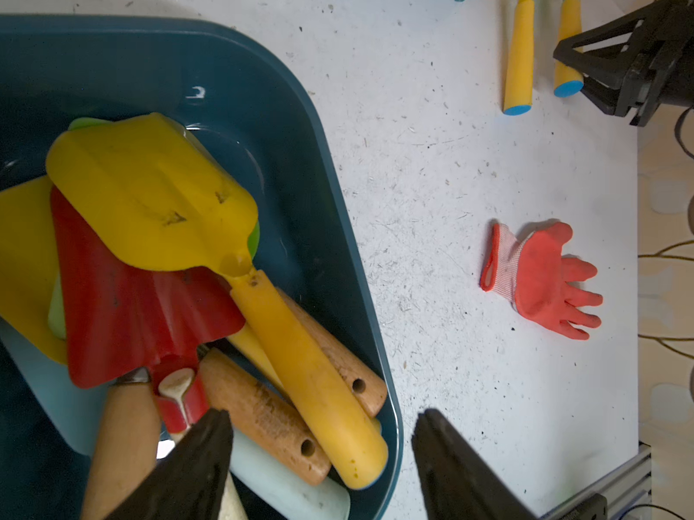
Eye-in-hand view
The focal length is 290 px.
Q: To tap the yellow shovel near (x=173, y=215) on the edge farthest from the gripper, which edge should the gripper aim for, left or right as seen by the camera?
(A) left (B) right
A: A
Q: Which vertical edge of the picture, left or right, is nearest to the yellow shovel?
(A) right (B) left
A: B
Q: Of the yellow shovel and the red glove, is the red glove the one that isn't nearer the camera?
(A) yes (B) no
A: A
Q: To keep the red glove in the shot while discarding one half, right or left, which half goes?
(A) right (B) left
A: B
